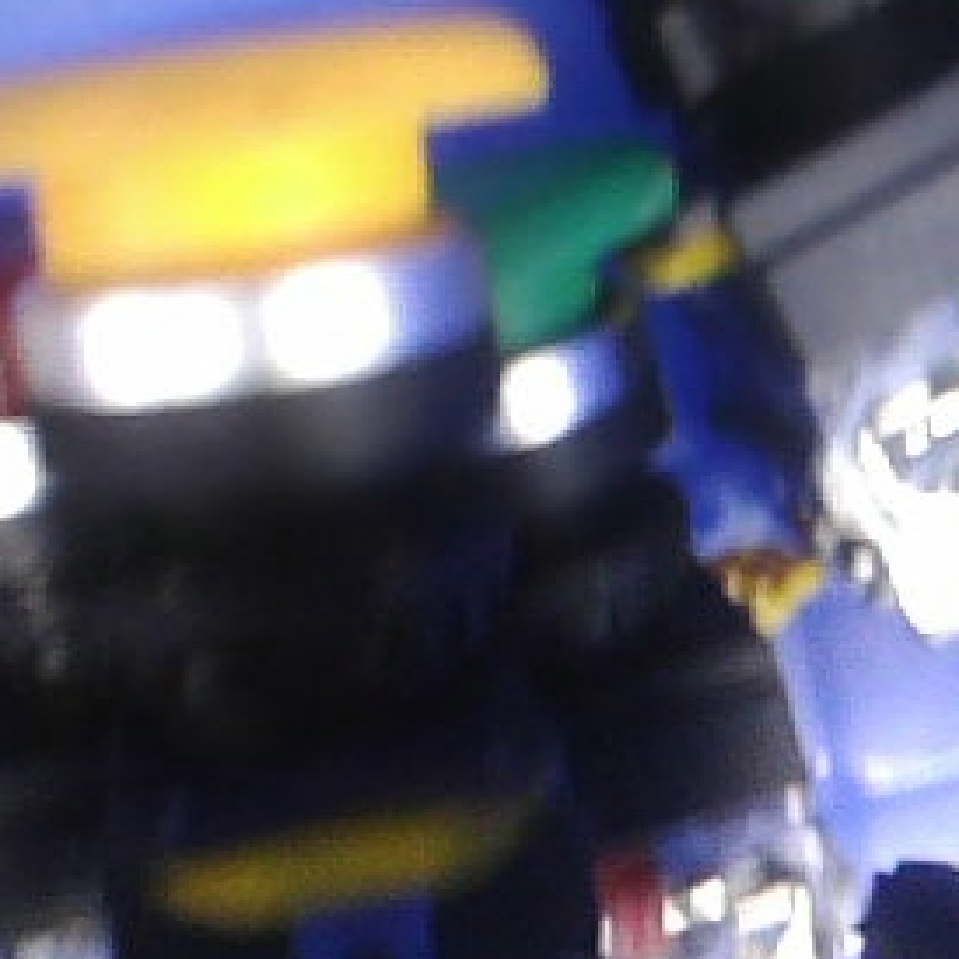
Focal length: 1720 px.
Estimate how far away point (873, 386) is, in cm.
13.0
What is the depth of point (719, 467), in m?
0.157
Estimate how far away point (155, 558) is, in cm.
10.0
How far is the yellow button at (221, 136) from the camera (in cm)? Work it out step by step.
True size ≈ 1.3 cm
Edge pixels: (207, 43), (242, 272)
Size in the image = sqrt((242 - 207)^2 + (272 - 43)^2) = 232 px
Depth = focal length * true size / size in the image = 1720 * 1.3 / 232 = 9.6 cm
